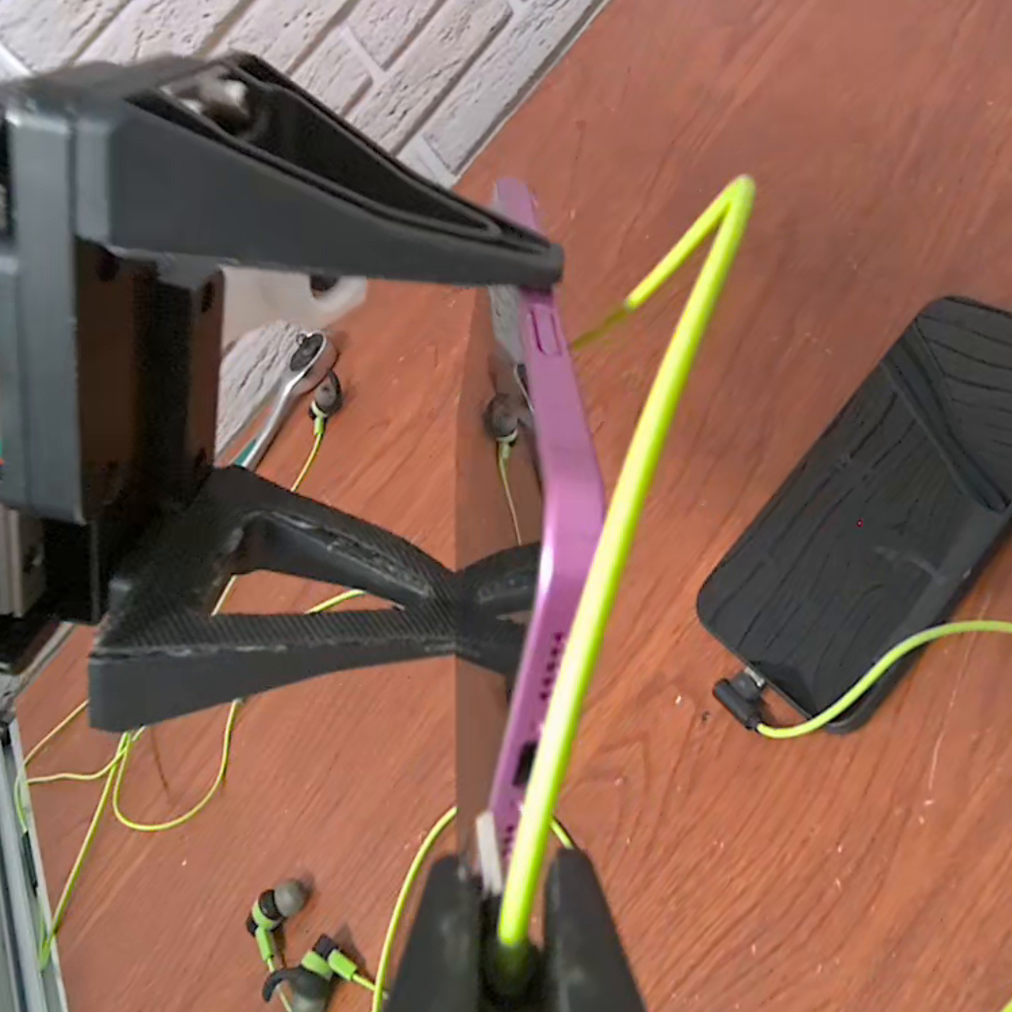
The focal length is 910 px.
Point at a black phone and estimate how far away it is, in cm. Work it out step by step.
Position in the image: (980, 401)
Edge pixels: (821, 432), (986, 561)
Size in pixels = sqrt((986 - 821)**2 + (561 - 432)**2) = 209 px
Real size ~ 6.7 cm
Distance = focal length * real size / size in pixels = 910 * 6.7 / 209 = 29.2 cm
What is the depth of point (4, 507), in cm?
16.6
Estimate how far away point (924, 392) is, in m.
0.31
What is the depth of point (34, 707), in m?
0.53
